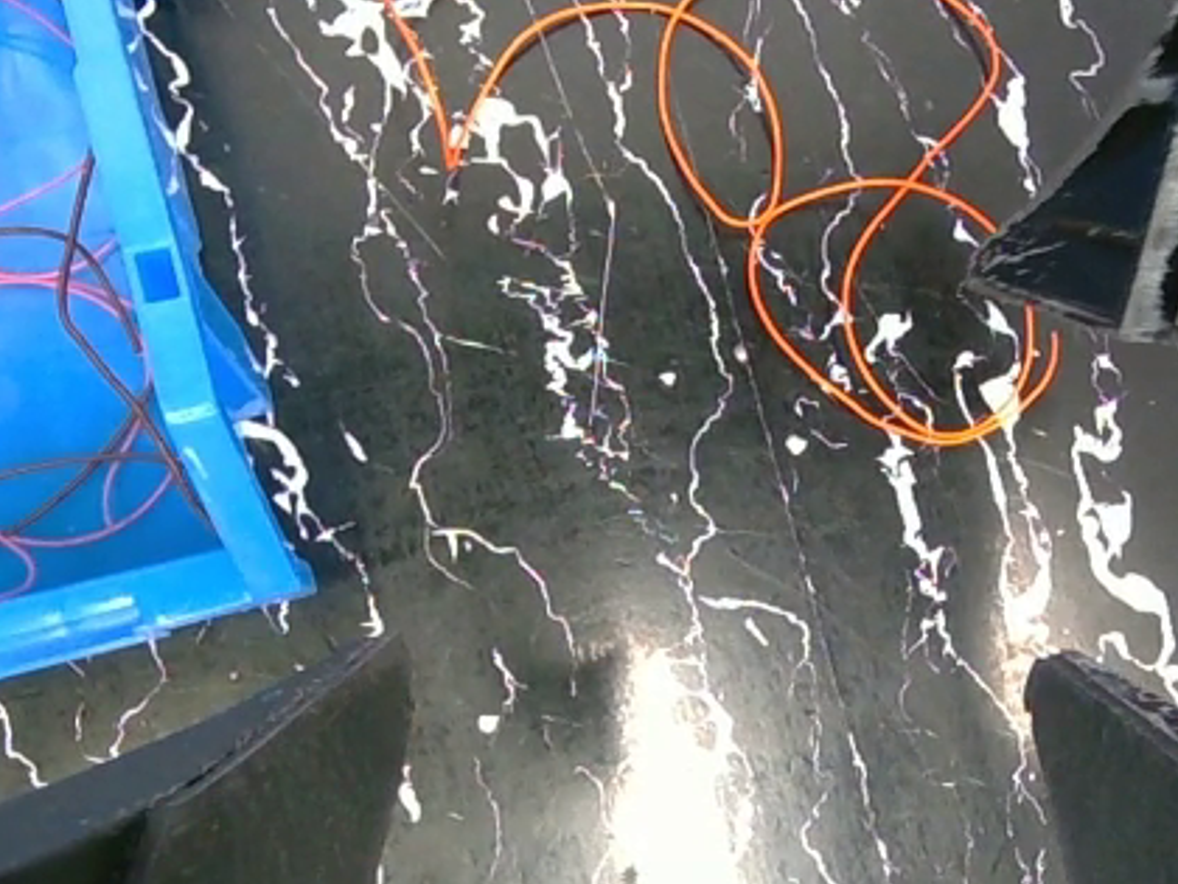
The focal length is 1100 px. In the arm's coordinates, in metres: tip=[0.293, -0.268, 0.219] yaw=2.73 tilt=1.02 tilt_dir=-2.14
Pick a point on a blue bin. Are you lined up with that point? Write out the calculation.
Blue bin: pixel (161, 273)
Going straight down, the gripper lands at: (568, 677)
Gap right in the image ≈ -0.099 m
Gap up in the image ≈ 0.082 m
Image right, in the arm's axes = (cos(yaw), sin(yaw)) = (cos(2.73), sin(2.73)) = (-0.916, 0.400)
Image up, in the arm's axes = (-sin(yaw), cos(yaw)) = (-0.400, -0.916)
Move = gap right × image right + gap up × image up = -0.099 × (-0.916, 0.400) + 0.082 × (-0.400, -0.916) = (0.058, -0.115) m
Goal = tip + move = (0.293, -0.268) + (0.058, -0.115) = (0.351, -0.383) m
Length of the move = √(0.058² + (-0.115)²) = 0.129 m
Lined up (within 0.02 m)? 0.129 ≥ 0.02, so no
